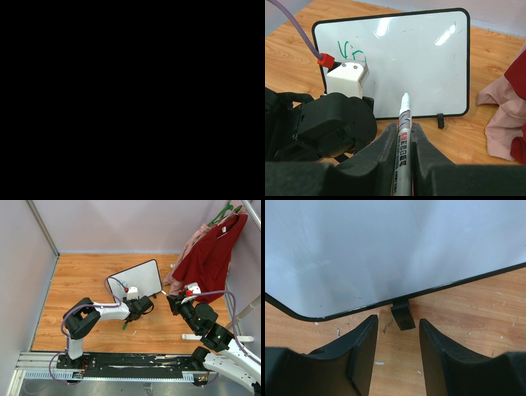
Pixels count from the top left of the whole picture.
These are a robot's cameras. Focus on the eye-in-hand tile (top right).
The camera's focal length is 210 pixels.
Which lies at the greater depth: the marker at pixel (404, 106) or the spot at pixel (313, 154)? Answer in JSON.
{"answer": "spot at pixel (313, 154)"}
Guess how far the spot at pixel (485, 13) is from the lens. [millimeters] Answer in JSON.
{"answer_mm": 610}
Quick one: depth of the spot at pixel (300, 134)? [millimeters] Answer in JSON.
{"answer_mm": 222}
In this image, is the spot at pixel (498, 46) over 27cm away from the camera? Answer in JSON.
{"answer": true}
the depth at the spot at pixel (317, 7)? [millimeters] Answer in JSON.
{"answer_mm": 822}
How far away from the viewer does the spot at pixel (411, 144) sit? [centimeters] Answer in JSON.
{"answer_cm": 10.9}
